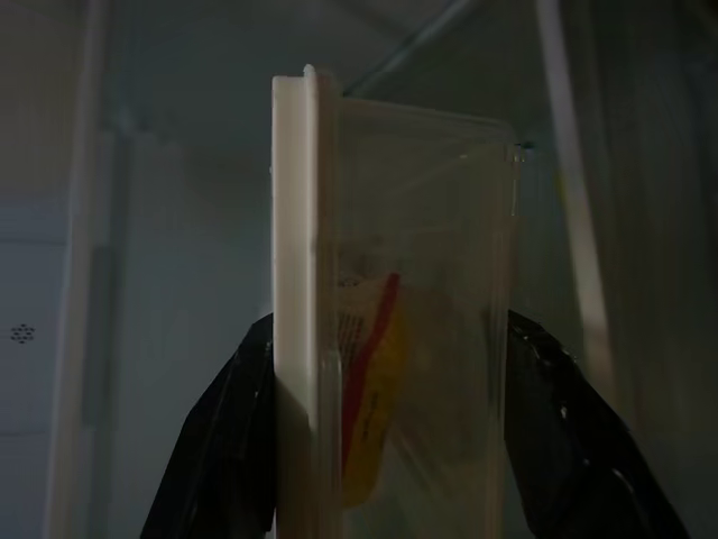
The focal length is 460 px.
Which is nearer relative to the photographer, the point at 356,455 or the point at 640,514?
the point at 640,514

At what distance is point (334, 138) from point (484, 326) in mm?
49

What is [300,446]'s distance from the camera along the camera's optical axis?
74 millimetres

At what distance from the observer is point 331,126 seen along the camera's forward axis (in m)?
0.08

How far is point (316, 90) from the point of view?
7.6 centimetres

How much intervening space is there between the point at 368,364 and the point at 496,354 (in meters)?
0.03

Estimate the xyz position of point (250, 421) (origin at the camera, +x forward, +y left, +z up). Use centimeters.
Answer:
(6.6, 1.6, -2.2)

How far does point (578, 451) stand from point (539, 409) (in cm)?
1.1

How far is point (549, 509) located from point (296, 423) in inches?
1.66

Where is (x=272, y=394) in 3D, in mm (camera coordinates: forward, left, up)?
(75, 15, -21)

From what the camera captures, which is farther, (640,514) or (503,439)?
(503,439)

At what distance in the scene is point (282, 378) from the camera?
75 millimetres

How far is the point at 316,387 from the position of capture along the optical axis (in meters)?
0.07

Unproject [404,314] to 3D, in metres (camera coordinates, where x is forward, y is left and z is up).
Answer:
(0.096, -0.009, -0.010)

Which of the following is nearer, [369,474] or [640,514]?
[640,514]

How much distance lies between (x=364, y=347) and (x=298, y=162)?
1.45 inches

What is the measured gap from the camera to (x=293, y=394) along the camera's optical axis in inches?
2.94

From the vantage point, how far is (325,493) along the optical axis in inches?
2.97

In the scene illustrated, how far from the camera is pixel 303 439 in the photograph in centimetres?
7.4

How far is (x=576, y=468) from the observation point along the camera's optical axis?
0.215ft

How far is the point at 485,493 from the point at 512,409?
3.0 cm
